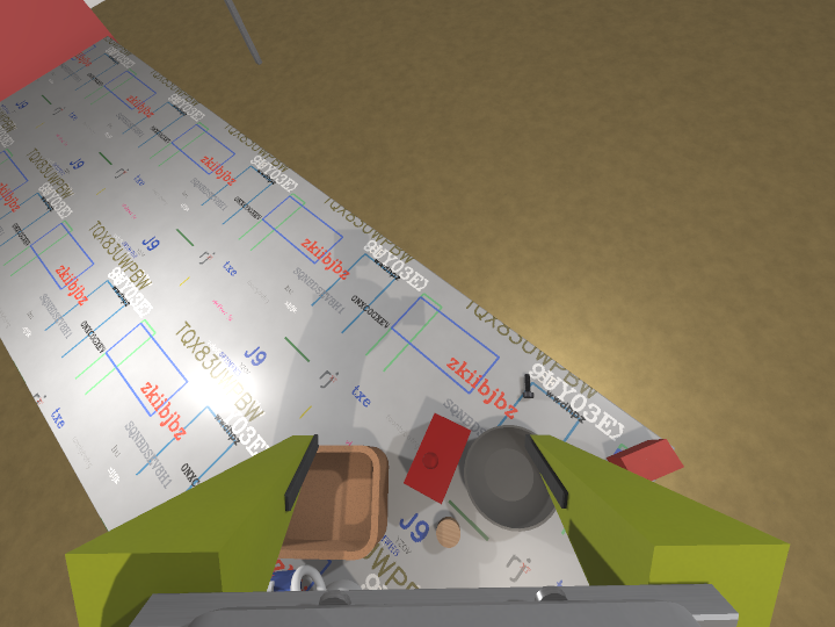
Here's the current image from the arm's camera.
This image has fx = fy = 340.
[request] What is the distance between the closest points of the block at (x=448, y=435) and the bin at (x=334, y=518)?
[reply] 30 millimetres.
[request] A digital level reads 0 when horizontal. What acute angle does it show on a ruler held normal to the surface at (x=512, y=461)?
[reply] 90 degrees.
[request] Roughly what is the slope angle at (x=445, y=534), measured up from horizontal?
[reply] 0 degrees.
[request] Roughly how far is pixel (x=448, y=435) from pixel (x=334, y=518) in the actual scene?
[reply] 193 millimetres.
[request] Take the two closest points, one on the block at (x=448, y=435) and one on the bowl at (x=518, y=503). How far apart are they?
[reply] 6 millimetres.
